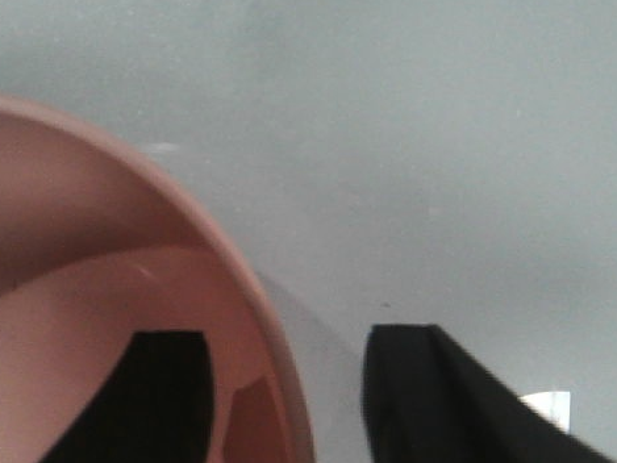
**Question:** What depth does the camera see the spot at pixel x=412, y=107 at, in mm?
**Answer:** 164 mm

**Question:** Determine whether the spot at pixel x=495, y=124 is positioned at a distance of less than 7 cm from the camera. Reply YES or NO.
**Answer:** NO

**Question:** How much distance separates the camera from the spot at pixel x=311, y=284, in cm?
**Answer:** 16.8 cm

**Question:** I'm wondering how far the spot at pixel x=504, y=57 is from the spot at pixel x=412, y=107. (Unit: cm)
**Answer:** 2.5 cm

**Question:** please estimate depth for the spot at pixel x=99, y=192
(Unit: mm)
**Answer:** 143 mm

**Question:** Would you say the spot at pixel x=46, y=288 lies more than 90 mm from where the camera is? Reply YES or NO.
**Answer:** YES

